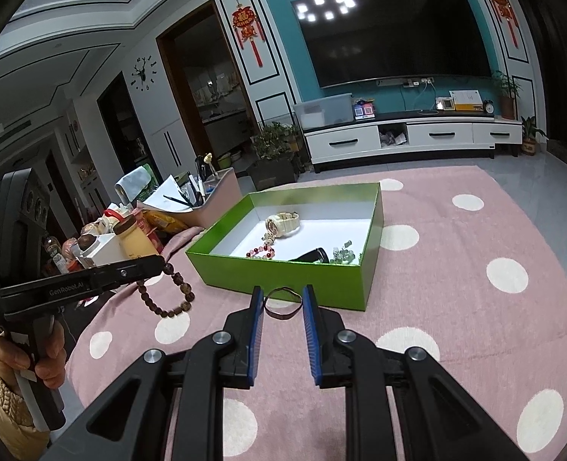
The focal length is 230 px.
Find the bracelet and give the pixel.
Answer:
(175, 290)

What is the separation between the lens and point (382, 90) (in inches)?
64.99

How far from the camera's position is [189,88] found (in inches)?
93.11

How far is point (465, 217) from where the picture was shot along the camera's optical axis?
0.32 m

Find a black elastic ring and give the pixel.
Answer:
(283, 304)

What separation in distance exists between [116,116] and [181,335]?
4.33 meters

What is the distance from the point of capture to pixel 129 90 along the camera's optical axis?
7.434ft

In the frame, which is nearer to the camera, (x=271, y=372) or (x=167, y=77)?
(x=271, y=372)

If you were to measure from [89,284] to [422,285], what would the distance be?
336 millimetres

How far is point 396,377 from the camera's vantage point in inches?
2.33

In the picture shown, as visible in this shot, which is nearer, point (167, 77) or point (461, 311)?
point (461, 311)

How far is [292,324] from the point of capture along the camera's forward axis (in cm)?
27.1

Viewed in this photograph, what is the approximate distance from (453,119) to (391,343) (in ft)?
6.31

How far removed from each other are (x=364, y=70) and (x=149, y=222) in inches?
77.60

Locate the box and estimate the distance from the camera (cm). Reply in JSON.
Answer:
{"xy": [288, 275], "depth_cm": 27.0}

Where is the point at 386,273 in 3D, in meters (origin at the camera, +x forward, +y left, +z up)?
(0.293, -0.140, -0.058)

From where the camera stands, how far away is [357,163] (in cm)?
184.3

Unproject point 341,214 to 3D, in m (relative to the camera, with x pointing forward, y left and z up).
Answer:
(0.428, -0.108, 0.031)

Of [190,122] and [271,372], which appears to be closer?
[271,372]

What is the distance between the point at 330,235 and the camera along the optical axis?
0.41 m
